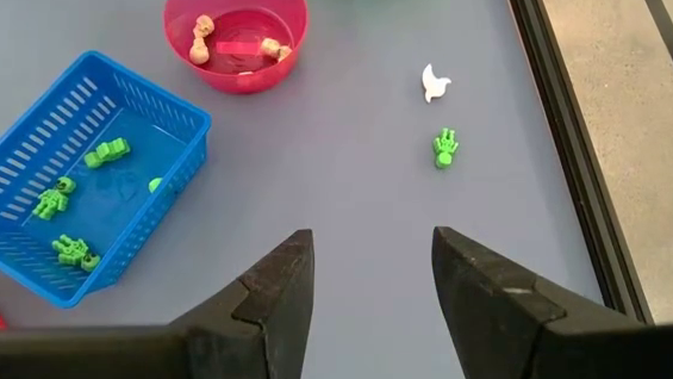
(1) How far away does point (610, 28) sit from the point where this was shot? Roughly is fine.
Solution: 1.4 m.
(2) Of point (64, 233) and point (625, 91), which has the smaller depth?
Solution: Point (64, 233).
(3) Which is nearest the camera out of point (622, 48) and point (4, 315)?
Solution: Point (4, 315).
